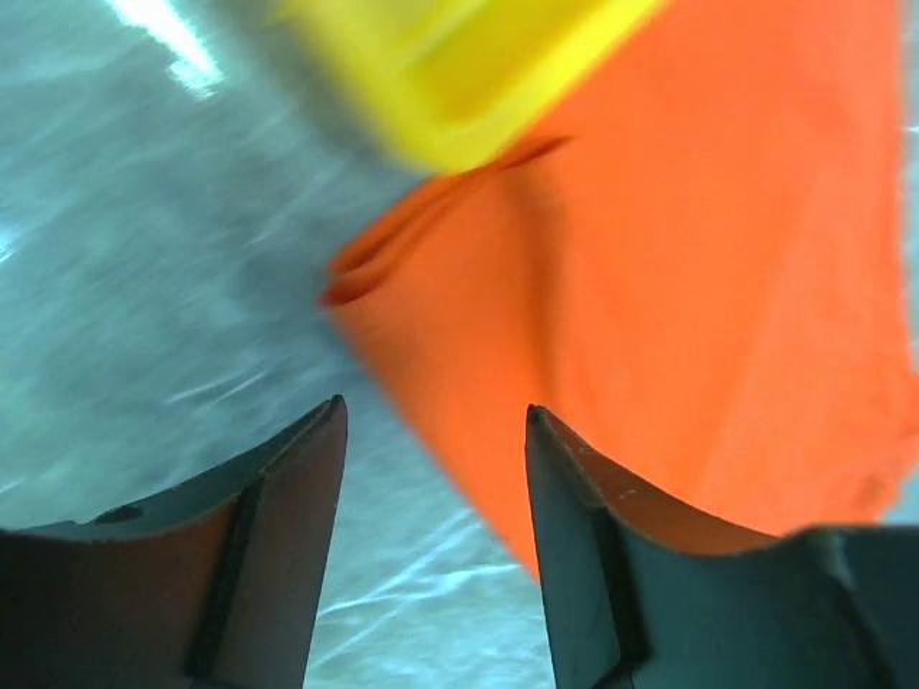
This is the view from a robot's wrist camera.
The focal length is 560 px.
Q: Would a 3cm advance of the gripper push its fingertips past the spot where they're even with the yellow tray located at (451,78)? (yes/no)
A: No
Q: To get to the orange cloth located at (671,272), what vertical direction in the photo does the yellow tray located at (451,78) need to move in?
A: down
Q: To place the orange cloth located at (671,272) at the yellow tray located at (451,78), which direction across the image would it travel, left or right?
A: left
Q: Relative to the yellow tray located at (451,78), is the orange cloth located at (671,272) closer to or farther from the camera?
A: farther
